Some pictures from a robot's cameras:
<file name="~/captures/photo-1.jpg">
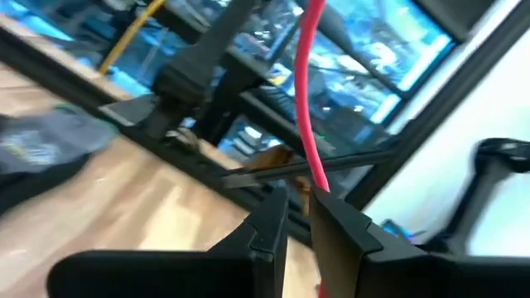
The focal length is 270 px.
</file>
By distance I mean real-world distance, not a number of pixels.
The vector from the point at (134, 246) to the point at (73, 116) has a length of 20 cm.
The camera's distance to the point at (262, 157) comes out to 130 cm.
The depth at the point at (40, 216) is 24 cm.
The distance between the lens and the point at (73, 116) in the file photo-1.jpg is 35 cm.
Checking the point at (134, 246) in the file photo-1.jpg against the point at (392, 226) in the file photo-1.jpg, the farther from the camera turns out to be the point at (392, 226) in the file photo-1.jpg.
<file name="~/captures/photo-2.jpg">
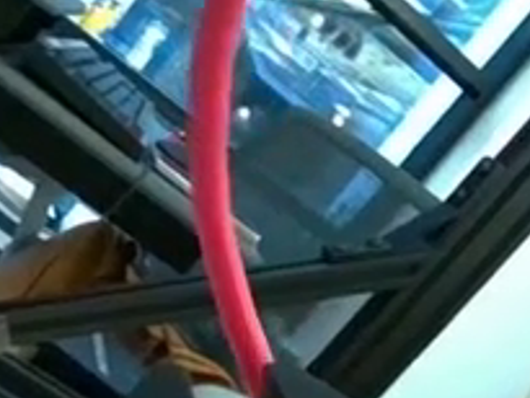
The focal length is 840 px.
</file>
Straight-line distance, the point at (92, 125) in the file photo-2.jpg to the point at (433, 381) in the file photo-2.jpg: 252 cm.
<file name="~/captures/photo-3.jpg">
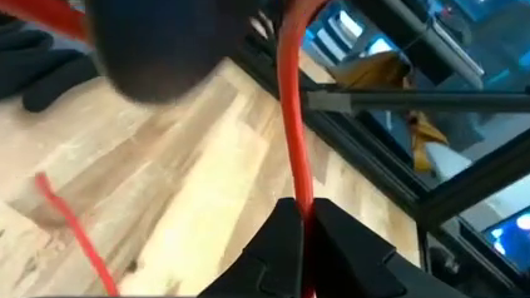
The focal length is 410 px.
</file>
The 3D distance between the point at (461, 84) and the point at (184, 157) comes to 65 cm.
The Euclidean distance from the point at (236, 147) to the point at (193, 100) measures 6 cm.
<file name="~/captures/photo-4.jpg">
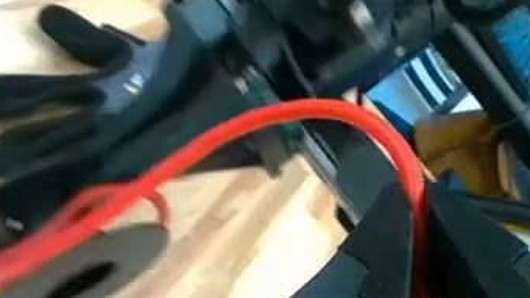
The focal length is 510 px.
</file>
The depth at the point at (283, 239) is 43 cm.
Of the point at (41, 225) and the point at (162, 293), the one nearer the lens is the point at (41, 225).
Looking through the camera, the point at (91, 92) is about 36 cm away.
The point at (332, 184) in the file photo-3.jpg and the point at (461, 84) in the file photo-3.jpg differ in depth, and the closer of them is the point at (332, 184) in the file photo-3.jpg.
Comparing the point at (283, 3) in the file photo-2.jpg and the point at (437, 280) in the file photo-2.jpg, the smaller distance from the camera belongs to the point at (437, 280) in the file photo-2.jpg.
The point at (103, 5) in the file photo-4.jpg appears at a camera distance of 44 cm.
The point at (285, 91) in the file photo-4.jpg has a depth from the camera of 20 cm.
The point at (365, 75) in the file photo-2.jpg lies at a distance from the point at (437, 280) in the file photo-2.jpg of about 317 cm.
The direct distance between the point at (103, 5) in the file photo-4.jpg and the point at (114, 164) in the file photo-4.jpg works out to 28 cm.
